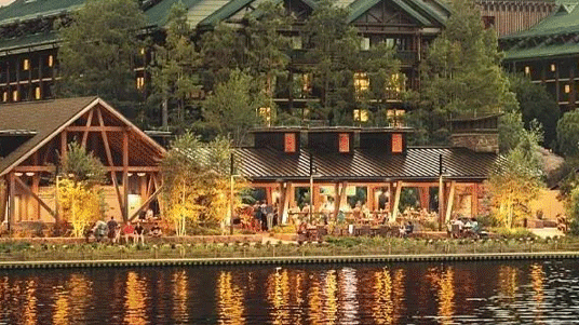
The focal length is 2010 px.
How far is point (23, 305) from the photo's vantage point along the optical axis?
75.8 metres

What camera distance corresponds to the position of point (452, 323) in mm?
70698

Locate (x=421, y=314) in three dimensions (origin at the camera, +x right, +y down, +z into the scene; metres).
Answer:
(4.86, 5.60, 73.75)

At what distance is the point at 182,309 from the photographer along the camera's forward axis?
247 feet

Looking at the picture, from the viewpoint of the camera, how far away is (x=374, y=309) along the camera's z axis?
75.9 m

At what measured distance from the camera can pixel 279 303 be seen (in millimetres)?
78133

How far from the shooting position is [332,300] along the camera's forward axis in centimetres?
7983

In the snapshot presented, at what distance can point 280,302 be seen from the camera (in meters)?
78.6

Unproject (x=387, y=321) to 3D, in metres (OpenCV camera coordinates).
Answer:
(3.47, 5.65, 71.39)

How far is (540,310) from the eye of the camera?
75298 mm

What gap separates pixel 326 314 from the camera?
242 ft

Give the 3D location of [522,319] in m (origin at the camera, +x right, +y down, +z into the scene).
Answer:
(8.38, 5.65, 72.04)
